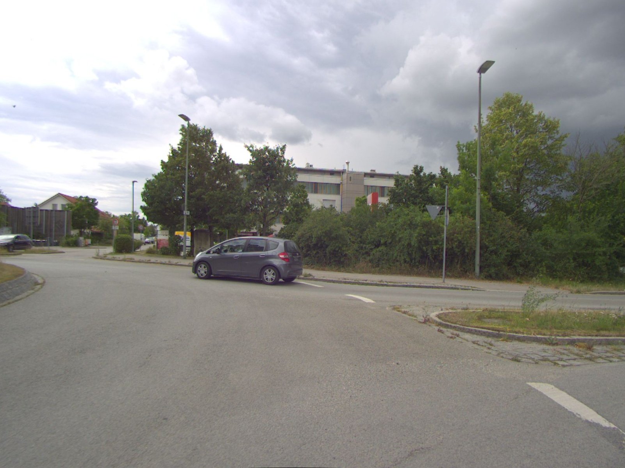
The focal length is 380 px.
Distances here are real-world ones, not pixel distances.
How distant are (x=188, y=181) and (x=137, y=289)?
1822 centimetres

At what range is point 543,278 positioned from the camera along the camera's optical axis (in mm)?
14957

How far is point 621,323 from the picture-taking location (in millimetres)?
6232

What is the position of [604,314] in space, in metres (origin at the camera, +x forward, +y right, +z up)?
(6.70, 4.91, -1.30)

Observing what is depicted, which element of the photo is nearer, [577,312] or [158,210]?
[577,312]

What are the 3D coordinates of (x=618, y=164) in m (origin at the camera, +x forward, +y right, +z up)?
(18.02, 13.79, 3.01)

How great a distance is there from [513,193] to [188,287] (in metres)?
17.6

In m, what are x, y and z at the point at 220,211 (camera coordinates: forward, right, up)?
(23.64, -5.71, 1.33)

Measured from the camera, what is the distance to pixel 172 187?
24.4 metres

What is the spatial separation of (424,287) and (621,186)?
42.9 ft

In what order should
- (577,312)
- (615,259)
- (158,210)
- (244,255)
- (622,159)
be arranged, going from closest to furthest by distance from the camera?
(577,312)
(244,255)
(615,259)
(622,159)
(158,210)

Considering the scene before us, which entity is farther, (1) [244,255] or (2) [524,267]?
(2) [524,267]

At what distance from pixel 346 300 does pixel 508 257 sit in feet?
36.9

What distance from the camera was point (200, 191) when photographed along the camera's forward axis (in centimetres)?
2292

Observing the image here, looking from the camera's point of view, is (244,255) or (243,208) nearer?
(244,255)

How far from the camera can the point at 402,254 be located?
16.5 m

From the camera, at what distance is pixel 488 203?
18778 millimetres

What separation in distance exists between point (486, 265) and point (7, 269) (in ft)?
51.5

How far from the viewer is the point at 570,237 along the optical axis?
15961mm

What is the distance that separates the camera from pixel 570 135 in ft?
51.8

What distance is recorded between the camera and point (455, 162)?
17.4m

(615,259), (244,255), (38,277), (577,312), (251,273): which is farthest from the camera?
(615,259)

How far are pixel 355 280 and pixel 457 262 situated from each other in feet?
19.4
